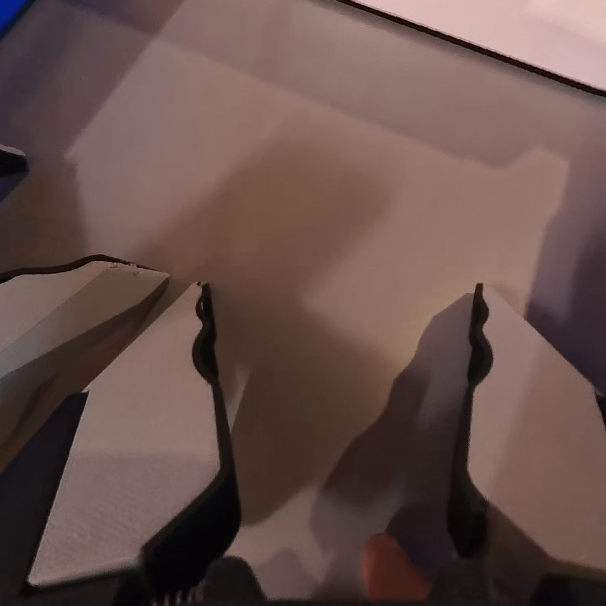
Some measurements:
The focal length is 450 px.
Work out how far the spot at (181, 309) is from the camera's viewpoint.
=> 4.7 inches.
depth of the spot at (429, 114)
=> Depth: 6.7 inches.
distance from the spot at (132, 524) to the spot at (111, 220)?
=> That's roughly 4.9 inches.
What distance is the spot at (342, 532) from the camera at?
=> Around 5.2 inches.
Tell me by how much the spot at (472, 44) is farther from the camera than the spot at (132, 524).
=> Roughly 4.3 inches.
For this image, determine the depth of the spot at (295, 401).
=> Looks like 5.7 inches.
